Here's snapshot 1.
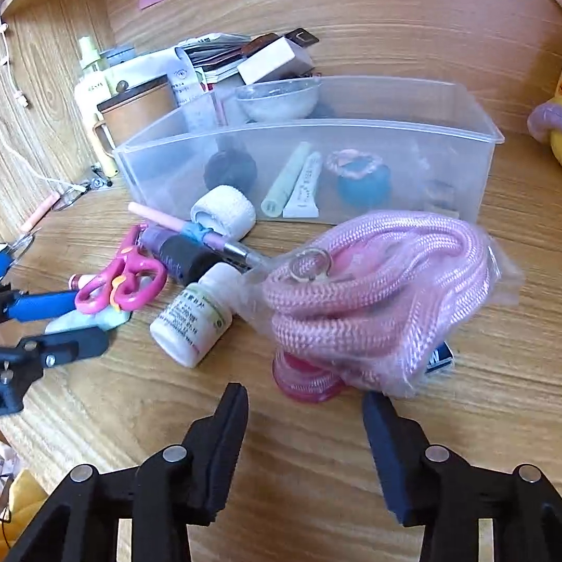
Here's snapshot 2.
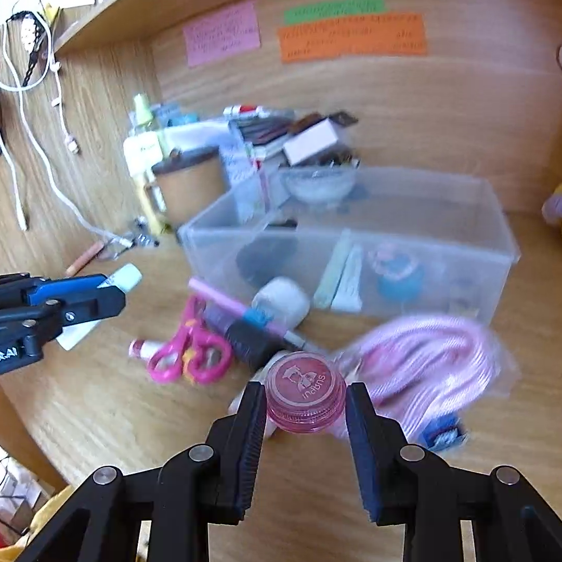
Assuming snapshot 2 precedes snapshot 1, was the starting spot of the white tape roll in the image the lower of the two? Yes
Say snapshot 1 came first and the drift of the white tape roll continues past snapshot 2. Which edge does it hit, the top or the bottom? The bottom
